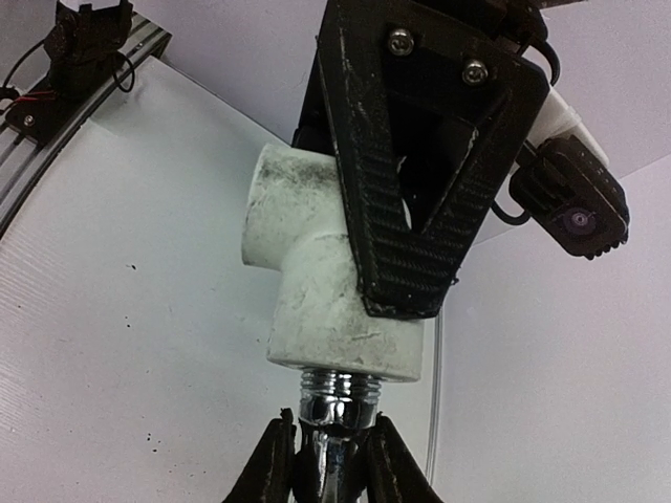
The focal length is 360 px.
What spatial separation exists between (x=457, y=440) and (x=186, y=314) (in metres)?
0.525

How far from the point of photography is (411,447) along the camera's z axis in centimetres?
54.2

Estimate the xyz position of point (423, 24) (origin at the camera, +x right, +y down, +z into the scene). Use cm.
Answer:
(2.4, -5.9, 7.8)

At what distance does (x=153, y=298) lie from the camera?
37.3 cm

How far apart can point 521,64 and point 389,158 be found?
2.10 inches

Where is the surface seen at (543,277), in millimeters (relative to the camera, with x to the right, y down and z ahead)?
(412, 48, 606)

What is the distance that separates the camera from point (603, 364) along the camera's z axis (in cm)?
43.8

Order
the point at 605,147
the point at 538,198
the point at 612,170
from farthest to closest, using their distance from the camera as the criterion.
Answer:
the point at 612,170, the point at 605,147, the point at 538,198

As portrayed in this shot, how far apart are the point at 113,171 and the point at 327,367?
0.427 metres

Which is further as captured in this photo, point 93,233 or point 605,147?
point 605,147

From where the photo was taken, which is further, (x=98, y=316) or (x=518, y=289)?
(x=518, y=289)

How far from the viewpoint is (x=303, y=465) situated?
0.072 metres

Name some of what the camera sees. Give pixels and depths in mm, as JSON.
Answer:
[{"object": "silver faucet", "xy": [333, 409], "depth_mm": 76}, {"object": "white tee fitting", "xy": [330, 304], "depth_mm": 75}]

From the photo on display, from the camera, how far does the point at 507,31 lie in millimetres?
89

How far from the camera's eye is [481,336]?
0.659 metres

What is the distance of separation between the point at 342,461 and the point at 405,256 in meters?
0.048

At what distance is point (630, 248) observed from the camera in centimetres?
47.6

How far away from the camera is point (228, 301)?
1.426ft
